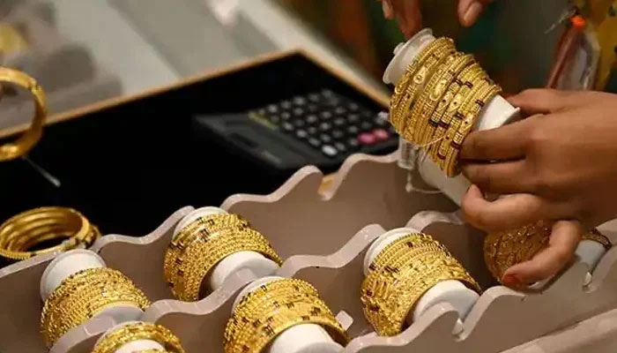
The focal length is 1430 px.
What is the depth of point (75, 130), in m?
1.148
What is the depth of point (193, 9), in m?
1.471
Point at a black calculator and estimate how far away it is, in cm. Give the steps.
Location: (304, 131)
Edge pixels: (196, 126), (394, 131)
Size in pixels = √((394 − 196)² + (131 − 126)²) = 198 px
Actual size ≈ 15.6 cm
Depth = focal length × actual size / size in pixels = 1430 × 15.6 / 198 = 112.7 cm
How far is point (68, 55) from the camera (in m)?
1.271
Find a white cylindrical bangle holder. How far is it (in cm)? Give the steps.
Location: (482, 122)
Edge pixels: (412, 37), (470, 184)
Size in pixels = √((470 − 412)² + (184 − 37)²) = 158 px
Actual size ≈ 8.8 cm
Depth = focal length × actual size / size in pixels = 1430 × 8.8 / 158 = 79.6 cm
